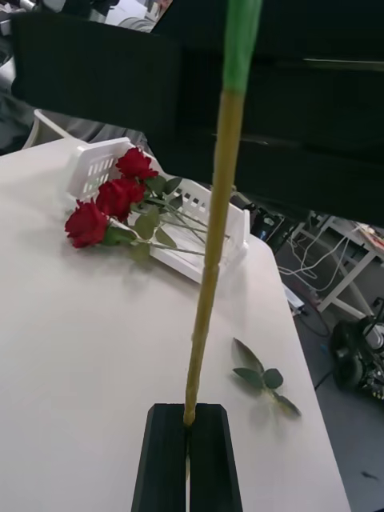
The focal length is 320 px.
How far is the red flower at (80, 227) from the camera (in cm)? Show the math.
Physical size ≈ 6.6 cm
Endpoints: (69, 237), (100, 212)
Apparent size = √((100 - 69)² + (237 - 212)²) = 40 px
Depth = focal length × physical size / apparent size = 320 × 6.6 / 40 = 52.8 cm
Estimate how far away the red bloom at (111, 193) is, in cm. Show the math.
Physical size ≈ 7.0 cm
Endpoints: (99, 188), (132, 203)
Apparent size = √((132 - 99)² + (203 - 188)²) = 36 px
Depth = focal length × physical size / apparent size = 320 × 7.0 / 36 = 62.2 cm
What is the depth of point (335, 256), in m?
3.82
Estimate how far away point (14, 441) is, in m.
0.27
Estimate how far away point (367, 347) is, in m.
2.08
